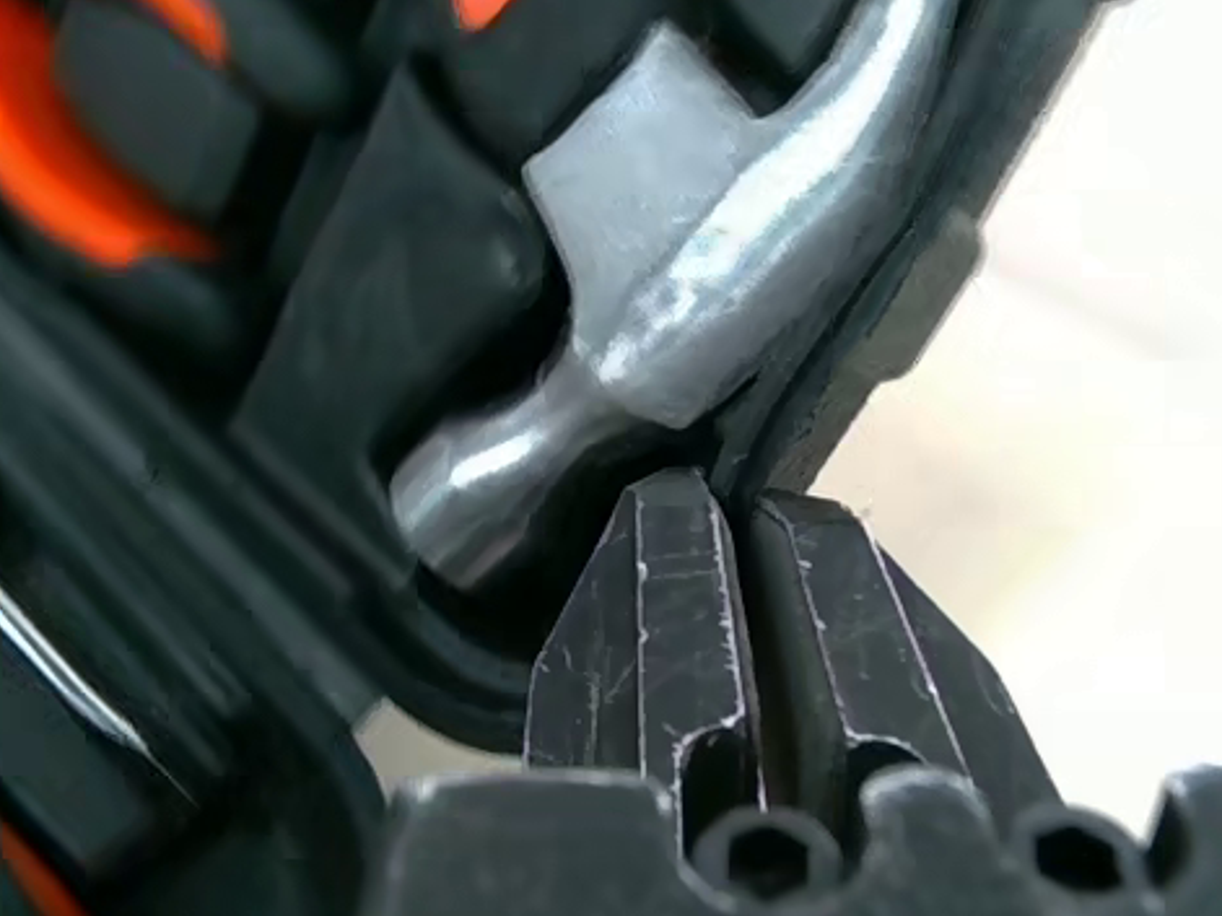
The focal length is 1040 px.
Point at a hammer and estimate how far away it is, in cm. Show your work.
Pixel: (694, 281)
Opposite edges: (589, 108), (821, 326)
Apparent size = sqrt((821 - 589)^2 + (326 - 108)^2) = 318 px
Real size: about 2.6 cm
Distance = focal length * real size / apparent size = 1040 * 2.6 / 318 = 8.5 cm
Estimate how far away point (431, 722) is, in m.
0.10
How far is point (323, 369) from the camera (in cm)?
10.2
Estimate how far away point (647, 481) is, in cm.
8.5
